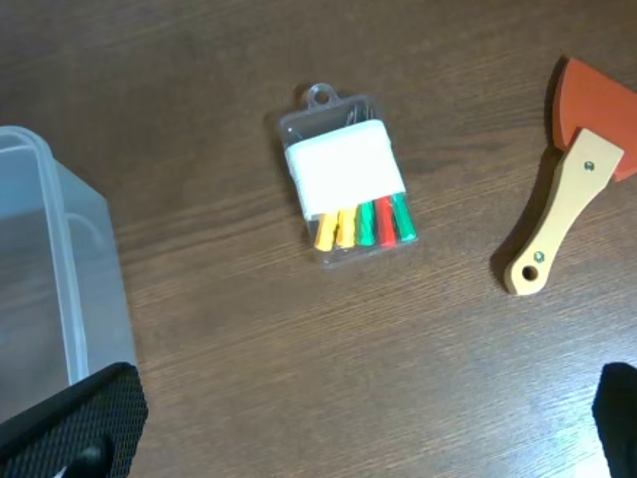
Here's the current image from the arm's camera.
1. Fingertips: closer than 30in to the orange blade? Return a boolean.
true
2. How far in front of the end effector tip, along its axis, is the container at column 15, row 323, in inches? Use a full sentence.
In the gripper's forward direction, the gap from the tips to the container at column 15, row 323 measures 7.4in.
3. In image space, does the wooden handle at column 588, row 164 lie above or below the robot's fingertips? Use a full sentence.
In the image, the wooden handle at column 588, row 164 is above the robot's fingertips.
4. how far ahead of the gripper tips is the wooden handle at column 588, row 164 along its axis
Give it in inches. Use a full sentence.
The forward distance from the fingertips along the approach axis to the wooden handle at column 588, row 164 is 9.7in.
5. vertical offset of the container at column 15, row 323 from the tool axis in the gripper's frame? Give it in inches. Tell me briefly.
Move 5.1in down.
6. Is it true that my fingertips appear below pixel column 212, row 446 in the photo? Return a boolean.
False.
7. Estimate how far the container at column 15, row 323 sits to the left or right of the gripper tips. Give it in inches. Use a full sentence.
The TCP must translate sideways to align with the container at column 15, row 323, by 9.5in to the left.
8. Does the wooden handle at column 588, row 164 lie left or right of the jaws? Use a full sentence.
From the hand's current position, the wooden handle at column 588, row 164 is to the right.
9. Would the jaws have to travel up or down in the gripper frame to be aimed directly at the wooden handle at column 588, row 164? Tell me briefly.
It's down in the gripper's frame.
